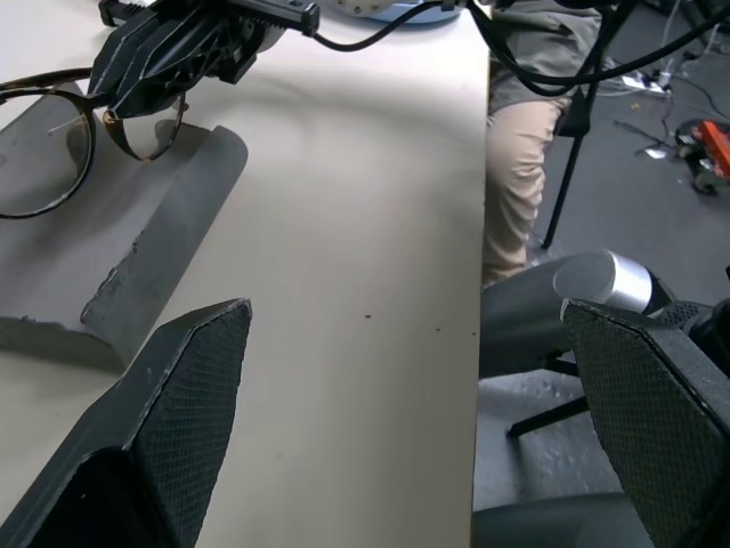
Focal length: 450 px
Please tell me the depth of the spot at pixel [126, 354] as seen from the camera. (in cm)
19.5 centimetres
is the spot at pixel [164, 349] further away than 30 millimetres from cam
Yes
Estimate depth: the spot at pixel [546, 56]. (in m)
0.945 metres
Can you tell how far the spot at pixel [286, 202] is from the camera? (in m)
0.274 metres
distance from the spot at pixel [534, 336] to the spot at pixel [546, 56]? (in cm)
74.6 centimetres
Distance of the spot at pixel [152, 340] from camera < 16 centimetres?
Yes
